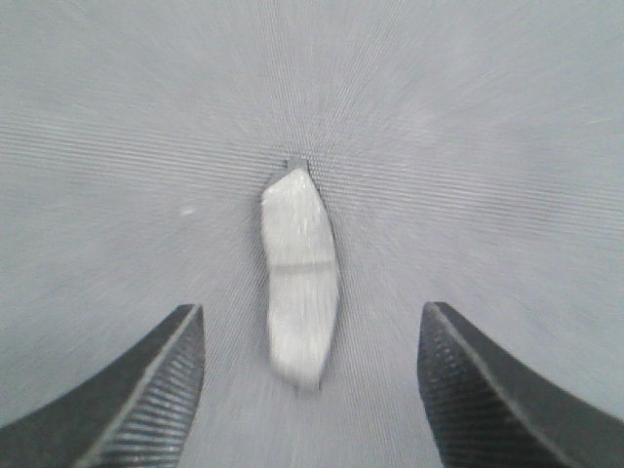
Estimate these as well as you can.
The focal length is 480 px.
Of the spot at pixel (58,437) and the spot at pixel (434,150), the one farther from the camera is the spot at pixel (434,150).
In the comparison between the spot at pixel (265,202) and the spot at pixel (562,403), the closer to the camera is the spot at pixel (562,403).
From the spot at pixel (233,299) to the spot at pixel (562,403) it is 7.6 in.
The 3D distance between the spot at pixel (320,116) and the spot at pixel (265,202) comes to 2.2 in.
From the lens, the spot at pixel (409,117) is about 10.6 in away.
